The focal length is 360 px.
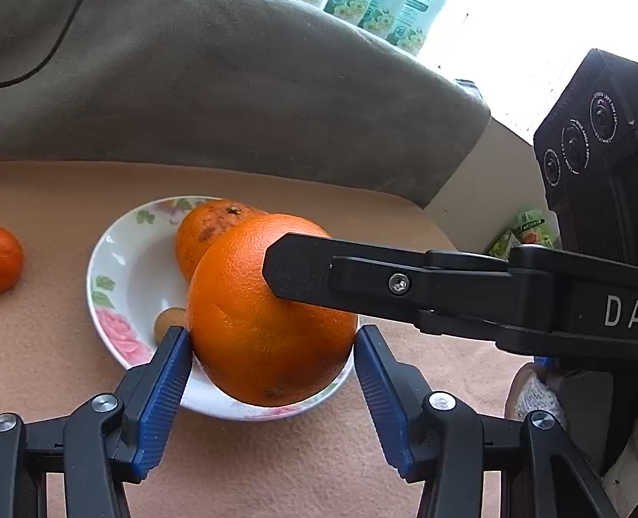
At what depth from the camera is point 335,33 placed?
27.1 cm

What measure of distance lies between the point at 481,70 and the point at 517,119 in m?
0.468

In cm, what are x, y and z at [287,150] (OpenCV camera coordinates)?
(-3.1, -11.0, 35.0)

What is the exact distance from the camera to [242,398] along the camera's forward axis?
0.110 metres

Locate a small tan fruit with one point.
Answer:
[167,320]

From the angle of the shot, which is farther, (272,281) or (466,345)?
(466,345)

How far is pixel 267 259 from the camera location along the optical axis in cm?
10.2

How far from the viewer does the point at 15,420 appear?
0.185ft

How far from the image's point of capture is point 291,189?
374mm

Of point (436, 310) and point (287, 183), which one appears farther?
point (287, 183)

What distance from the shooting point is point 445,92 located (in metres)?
0.377

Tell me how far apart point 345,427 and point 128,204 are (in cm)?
23.2

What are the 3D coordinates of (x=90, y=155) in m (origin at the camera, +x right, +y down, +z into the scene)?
(-0.188, -0.085, 0.244)

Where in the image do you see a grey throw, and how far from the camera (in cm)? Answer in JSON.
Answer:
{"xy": [164, 73], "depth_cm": 22.2}

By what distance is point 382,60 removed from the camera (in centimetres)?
31.1

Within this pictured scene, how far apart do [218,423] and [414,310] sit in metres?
0.148

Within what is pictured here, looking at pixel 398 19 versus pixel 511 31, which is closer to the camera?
pixel 398 19

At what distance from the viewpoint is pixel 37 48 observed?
0.528ft

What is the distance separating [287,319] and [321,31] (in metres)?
0.266
